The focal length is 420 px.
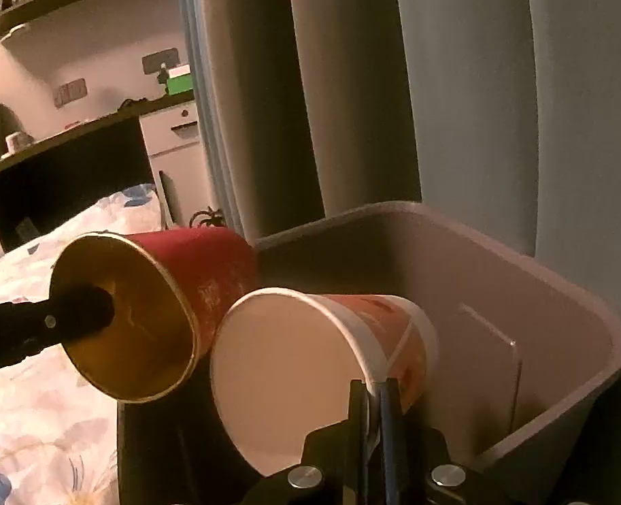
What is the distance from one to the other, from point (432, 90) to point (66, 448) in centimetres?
33.1

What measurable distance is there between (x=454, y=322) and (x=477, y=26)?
0.212m

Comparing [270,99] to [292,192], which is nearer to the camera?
[270,99]

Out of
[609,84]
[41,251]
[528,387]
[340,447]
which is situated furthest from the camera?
[41,251]

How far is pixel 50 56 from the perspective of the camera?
5.154 ft

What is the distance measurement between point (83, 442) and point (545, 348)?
28.1 cm

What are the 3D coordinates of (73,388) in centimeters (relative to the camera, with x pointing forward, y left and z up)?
(25.9, 17.5, -9.2)

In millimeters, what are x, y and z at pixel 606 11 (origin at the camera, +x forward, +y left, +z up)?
(119, -114, 103)

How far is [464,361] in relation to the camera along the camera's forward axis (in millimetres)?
301

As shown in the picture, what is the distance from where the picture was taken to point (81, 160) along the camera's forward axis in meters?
1.483

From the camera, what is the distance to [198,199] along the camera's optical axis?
150.5 cm

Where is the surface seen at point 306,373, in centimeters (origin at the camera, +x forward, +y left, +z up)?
(14.3, 0.2, -4.2)

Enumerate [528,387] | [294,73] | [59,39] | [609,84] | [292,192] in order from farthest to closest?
[59,39] → [292,192] → [294,73] → [528,387] → [609,84]

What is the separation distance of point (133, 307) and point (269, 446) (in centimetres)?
8.9

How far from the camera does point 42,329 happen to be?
0.456 ft

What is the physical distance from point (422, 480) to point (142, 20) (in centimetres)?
214.9

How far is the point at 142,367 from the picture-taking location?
177 mm

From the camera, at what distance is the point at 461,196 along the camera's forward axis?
0.276m

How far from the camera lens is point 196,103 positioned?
4.365 feet

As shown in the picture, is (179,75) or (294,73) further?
(179,75)

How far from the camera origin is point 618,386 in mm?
167

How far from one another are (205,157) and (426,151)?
1.261m
